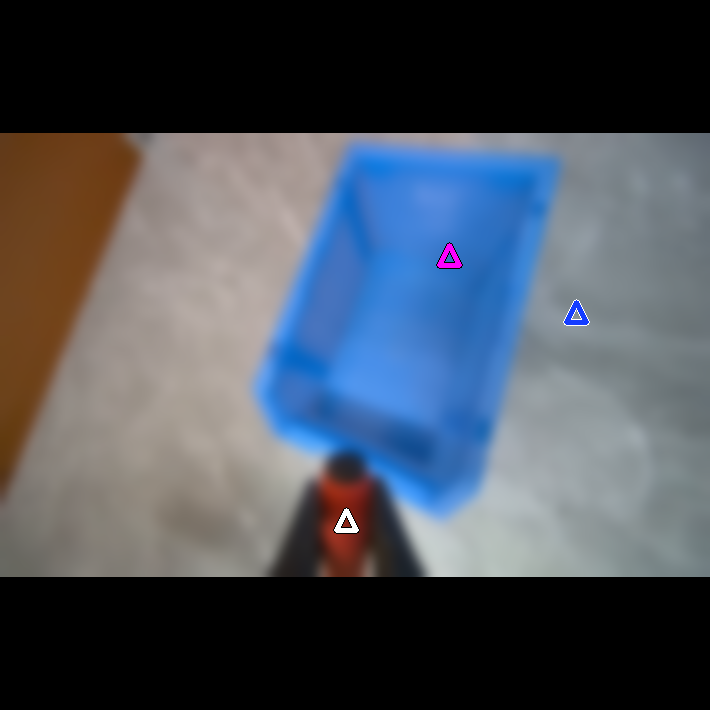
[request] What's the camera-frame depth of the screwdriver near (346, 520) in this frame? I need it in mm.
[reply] 71 millimeters
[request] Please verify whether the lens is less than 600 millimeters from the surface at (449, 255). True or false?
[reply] True
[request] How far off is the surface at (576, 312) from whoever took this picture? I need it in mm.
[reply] 239 millimeters
